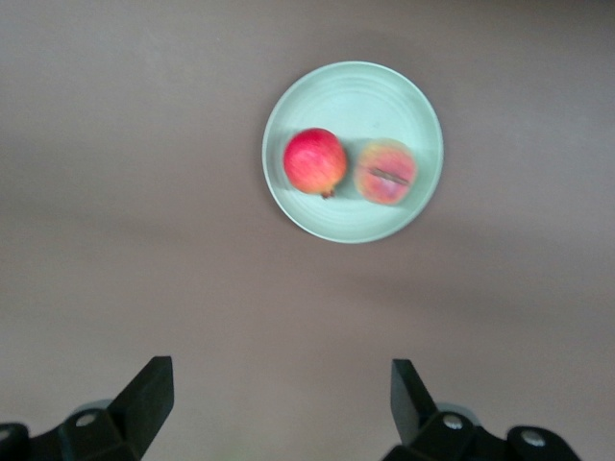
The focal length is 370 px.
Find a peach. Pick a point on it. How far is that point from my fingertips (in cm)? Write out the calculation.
Where the fingertips would meet: at (285, 367), depth ≈ 16.4 cm
Peach: at (385, 170), depth ≈ 43.3 cm
Forward = object depth - fingertip depth = 43.3 - 16.4 = 26.9 cm
Right of the fingertips ≈ 9.9 cm
Down from the fingertips ≈ -13.1 cm
Distance = √(forward² + right² + down²) = √(26.9² + 9.9² + (-13.1)²) = 31.5 cm
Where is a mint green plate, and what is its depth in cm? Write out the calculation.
Pixel: (363, 101)
Edge pixels: (352, 61), (352, 242)
Span in the image = 242 - 61 = 181 px
Actual span ≈ 22.7 cm
Distance from the camera = focal length · actual span / span in the image = 370 · 22.7 / 181 = 46.4 cm
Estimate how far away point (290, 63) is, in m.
0.467
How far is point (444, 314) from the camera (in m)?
0.542
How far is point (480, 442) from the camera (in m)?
0.100
